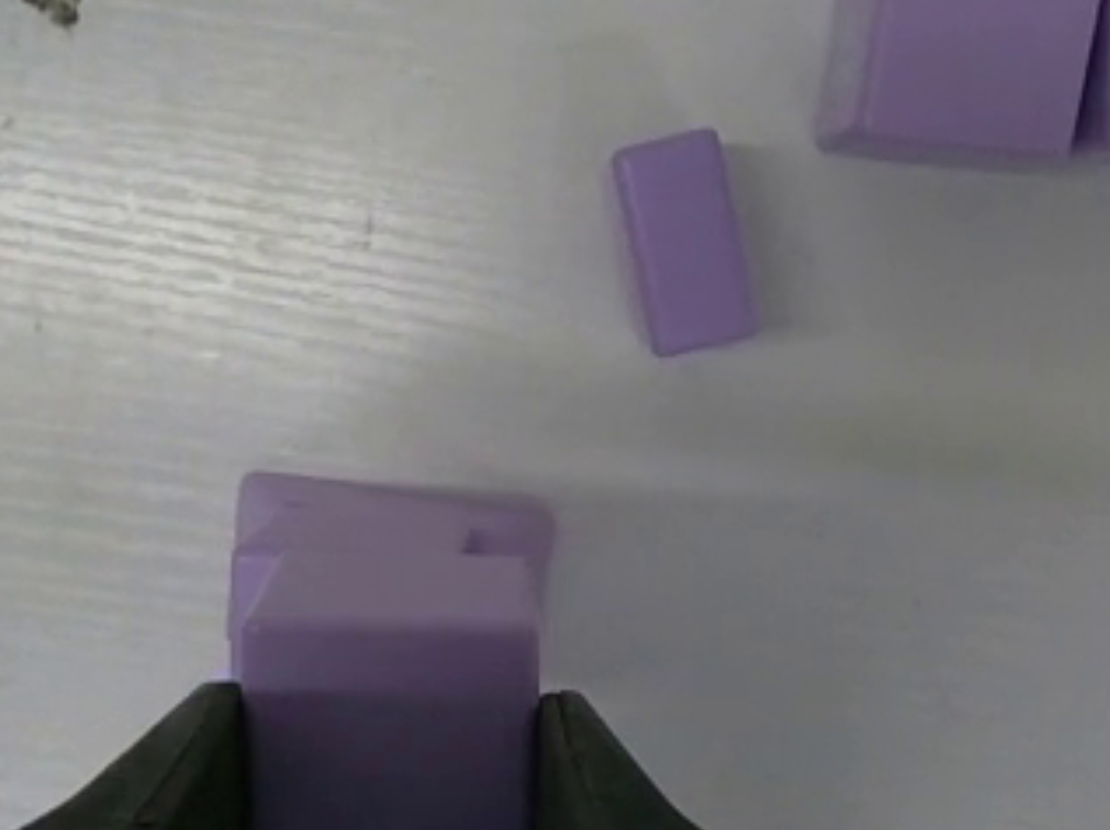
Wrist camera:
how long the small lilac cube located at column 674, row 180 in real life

3.0 centimeters.

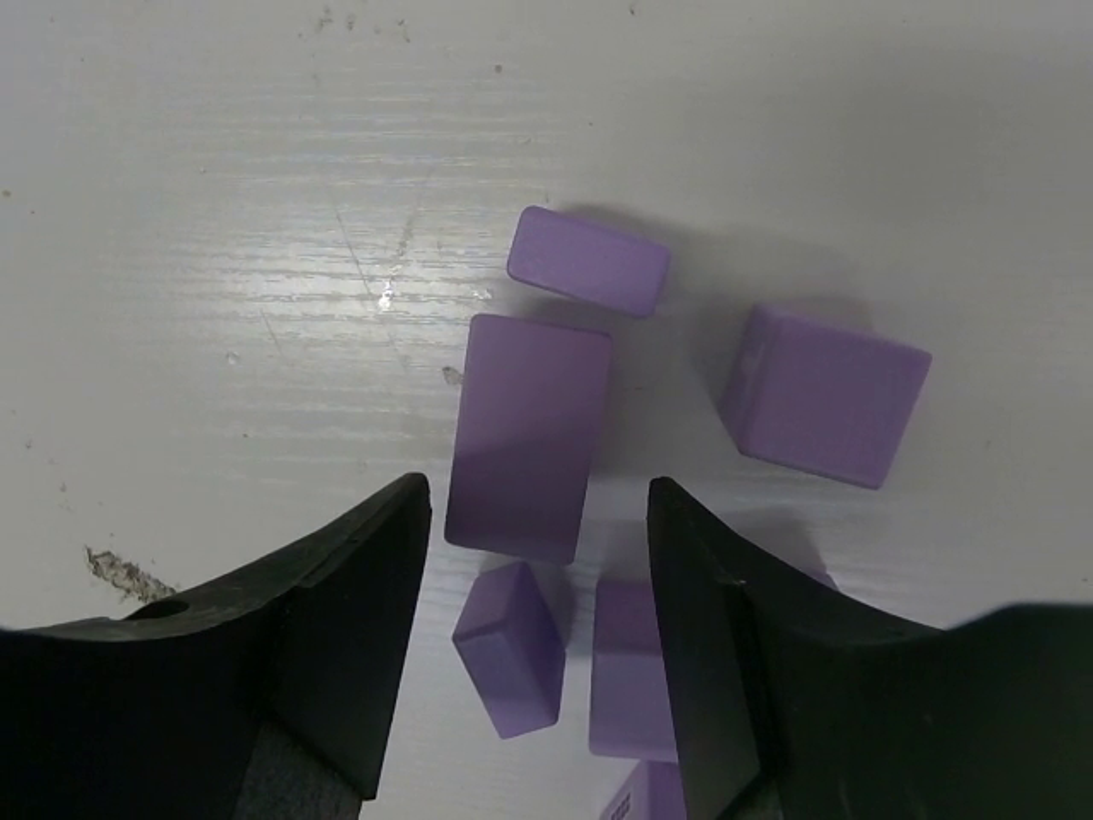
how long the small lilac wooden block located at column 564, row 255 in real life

2.9 centimeters.

